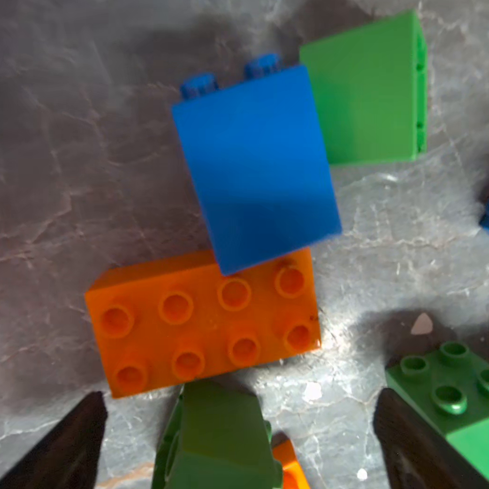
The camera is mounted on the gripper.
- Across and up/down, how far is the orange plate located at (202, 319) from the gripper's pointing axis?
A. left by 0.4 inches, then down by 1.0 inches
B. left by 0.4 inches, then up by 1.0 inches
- B
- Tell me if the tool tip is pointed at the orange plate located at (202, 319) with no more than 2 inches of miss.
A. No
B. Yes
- B
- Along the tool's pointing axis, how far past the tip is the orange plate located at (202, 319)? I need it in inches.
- 0.3 inches.
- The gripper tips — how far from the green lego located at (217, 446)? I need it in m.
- 0.011 metres.
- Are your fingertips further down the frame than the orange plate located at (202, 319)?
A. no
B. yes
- B
